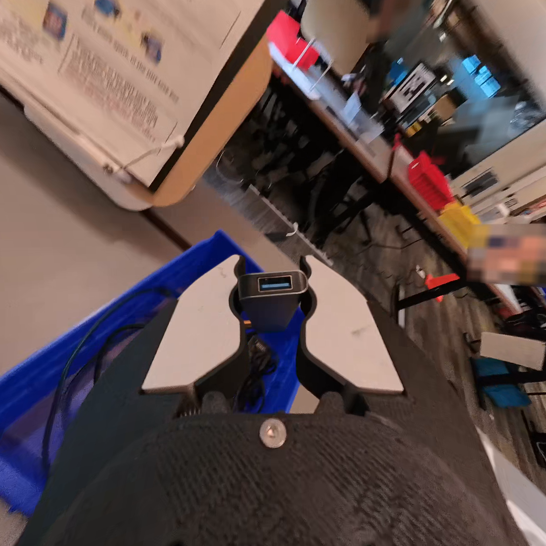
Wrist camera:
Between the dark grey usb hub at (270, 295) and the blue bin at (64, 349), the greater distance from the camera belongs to the blue bin.
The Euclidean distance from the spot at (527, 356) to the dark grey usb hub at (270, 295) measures 130.0 in.
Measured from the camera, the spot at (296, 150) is 80.7 in away.
